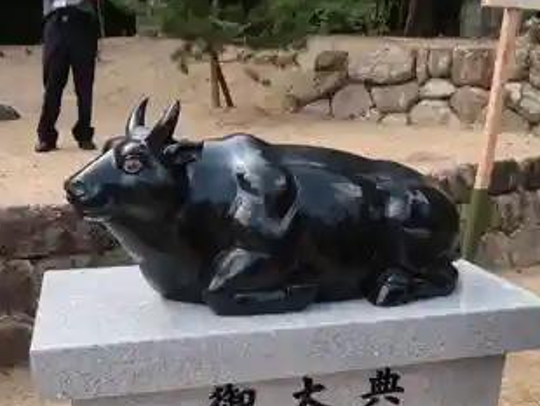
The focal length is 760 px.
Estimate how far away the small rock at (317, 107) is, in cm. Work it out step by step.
Endpoints: (299, 111), (331, 111)
Physical span ≈ 32.9 cm
Apparent span = 331 - 299 = 32 px
Distance = focal length * physical span / apparent span = 760 * 32.9 / 32 = 781.4 cm
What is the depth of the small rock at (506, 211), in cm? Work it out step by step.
Endpoints: (507, 193), (507, 232)
Physical span ≈ 28.9 cm
Apparent span = 232 - 193 = 39 px
Distance = focal length * physical span / apparent span = 760 * 28.9 / 39 = 563.2 cm
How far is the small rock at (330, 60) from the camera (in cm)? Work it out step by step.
Endpoints: (314, 60), (348, 60)
Physical span ≈ 34.3 cm
Apparent span = 348 - 314 = 34 px
Distance = focal length * physical span / apparent span = 760 * 34.3 / 34 = 766.7 cm
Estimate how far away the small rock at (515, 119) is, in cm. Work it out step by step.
Endpoints: (500, 124), (529, 124)
Physical span ≈ 26.2 cm
Apparent span = 529 - 500 = 29 px
Distance = focal length * physical span / apparent span = 760 * 26.2 / 29 = 686.6 cm
